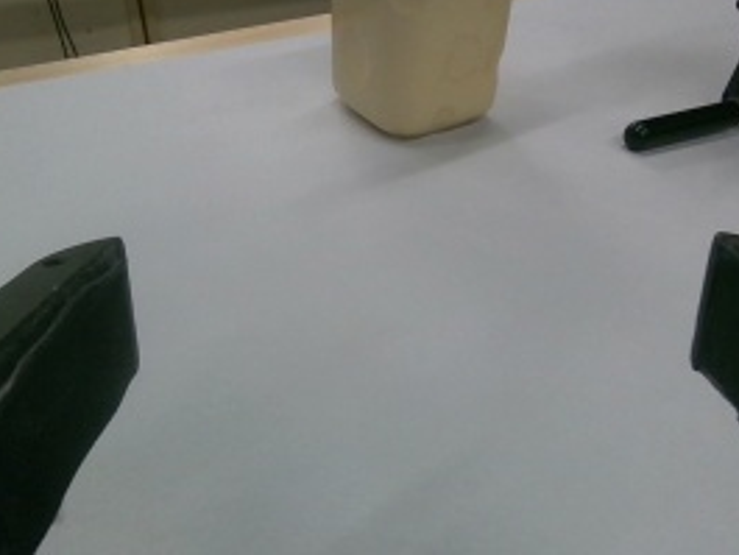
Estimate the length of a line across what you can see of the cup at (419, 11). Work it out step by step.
Actual size: about 9.6 cm
Opposite edges: (333, 11), (508, 11)
Size in the image = 508 - 333 = 175 px
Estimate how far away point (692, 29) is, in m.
0.518
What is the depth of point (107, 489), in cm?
17.4
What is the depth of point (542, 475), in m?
0.180
